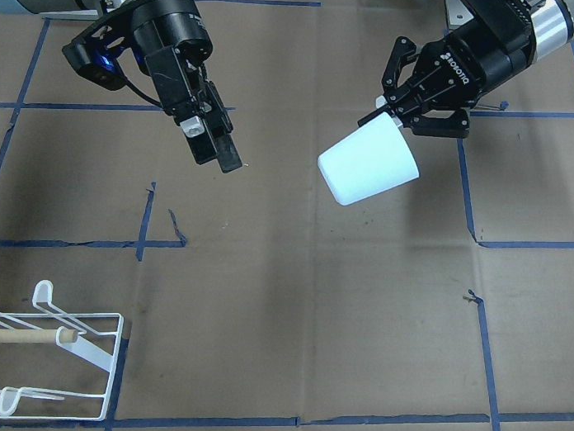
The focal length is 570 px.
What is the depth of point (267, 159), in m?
0.92
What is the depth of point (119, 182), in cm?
89.0
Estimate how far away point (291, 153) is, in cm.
93.2
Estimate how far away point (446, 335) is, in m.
0.80
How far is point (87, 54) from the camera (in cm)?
53.9
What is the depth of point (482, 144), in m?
0.95
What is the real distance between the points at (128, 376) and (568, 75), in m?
0.86
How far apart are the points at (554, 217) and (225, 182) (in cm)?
51.7
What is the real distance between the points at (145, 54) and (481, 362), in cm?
57.6
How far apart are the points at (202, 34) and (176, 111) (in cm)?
10.4
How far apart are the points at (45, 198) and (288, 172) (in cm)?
36.7
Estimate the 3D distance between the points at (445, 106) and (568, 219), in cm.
41.7
